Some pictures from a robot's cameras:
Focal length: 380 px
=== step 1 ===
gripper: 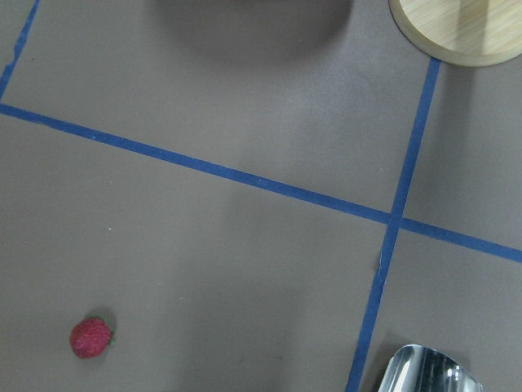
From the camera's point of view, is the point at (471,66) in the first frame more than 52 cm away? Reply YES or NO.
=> NO
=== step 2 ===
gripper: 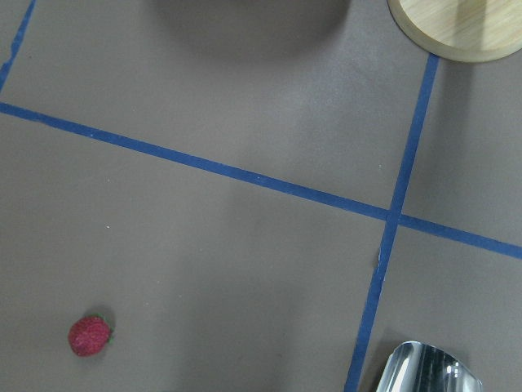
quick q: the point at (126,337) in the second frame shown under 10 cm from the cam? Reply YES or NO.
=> NO
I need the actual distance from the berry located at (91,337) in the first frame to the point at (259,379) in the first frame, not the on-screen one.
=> ~14.2 cm
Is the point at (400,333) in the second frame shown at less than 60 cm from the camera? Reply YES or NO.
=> YES
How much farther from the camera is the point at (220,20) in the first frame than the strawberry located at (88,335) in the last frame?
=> 6.8 cm
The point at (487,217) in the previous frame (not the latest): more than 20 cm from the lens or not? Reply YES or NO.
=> YES
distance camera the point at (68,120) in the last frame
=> ~36.0 cm
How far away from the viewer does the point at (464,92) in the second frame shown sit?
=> ~34.2 cm
